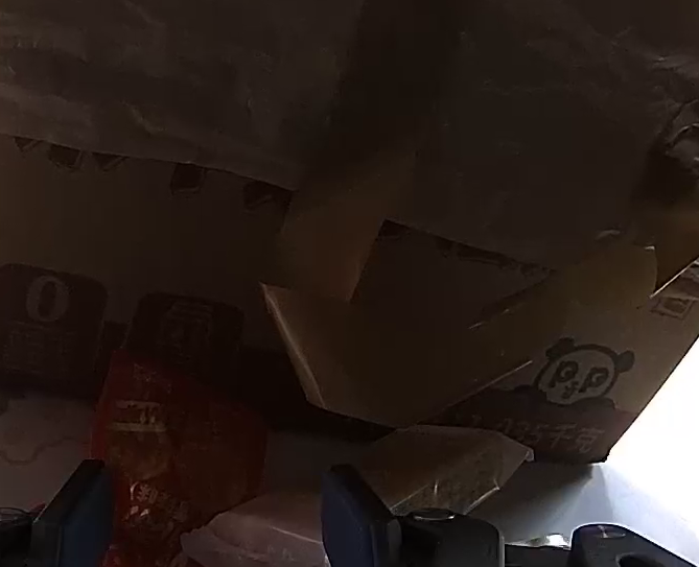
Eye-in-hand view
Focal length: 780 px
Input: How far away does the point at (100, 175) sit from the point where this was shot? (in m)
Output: 0.205 metres.
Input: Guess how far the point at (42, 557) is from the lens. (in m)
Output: 0.095 metres.
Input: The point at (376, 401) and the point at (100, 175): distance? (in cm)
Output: 9.6 centimetres.
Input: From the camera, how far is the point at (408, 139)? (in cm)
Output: 21.3 centimetres.
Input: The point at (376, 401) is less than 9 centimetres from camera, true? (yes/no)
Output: No.
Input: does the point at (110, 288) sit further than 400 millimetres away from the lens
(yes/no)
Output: No.
